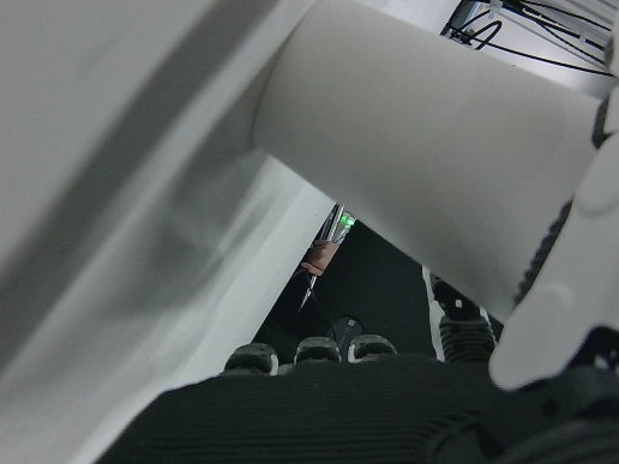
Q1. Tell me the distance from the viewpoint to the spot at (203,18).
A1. ~11.3 cm

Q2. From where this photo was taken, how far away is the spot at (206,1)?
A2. ~11.1 cm

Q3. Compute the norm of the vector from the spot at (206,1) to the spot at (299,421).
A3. ~8.1 cm

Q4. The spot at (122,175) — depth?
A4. ~12.3 cm

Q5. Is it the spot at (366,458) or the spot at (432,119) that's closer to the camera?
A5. the spot at (366,458)

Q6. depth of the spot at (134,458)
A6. ~8.9 cm

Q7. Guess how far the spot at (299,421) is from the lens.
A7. ~9.2 cm

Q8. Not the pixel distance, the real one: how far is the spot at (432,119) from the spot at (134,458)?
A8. ~10.5 cm

